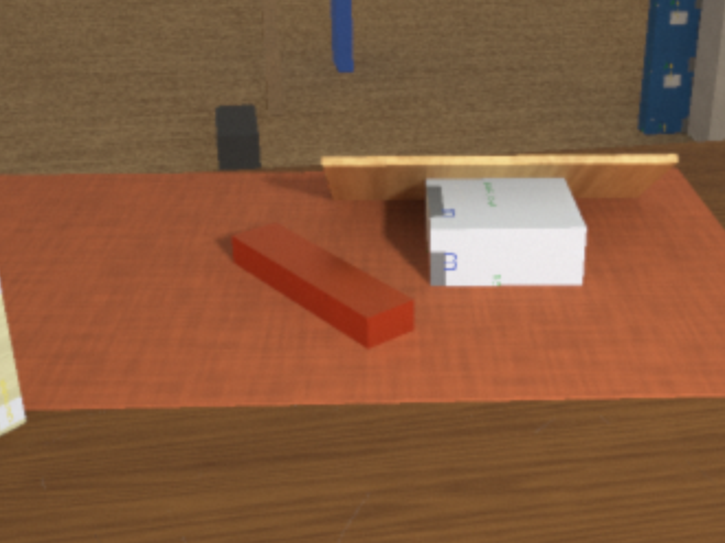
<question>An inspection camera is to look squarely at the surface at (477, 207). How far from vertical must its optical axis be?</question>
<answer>~0°</answer>
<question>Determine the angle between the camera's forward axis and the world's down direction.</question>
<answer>~64°</answer>
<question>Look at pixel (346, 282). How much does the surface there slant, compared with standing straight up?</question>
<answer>~90°</answer>
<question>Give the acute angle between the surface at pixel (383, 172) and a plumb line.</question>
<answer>~54°</answer>
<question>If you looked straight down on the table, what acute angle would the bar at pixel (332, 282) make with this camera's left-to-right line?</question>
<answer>~53°</answer>
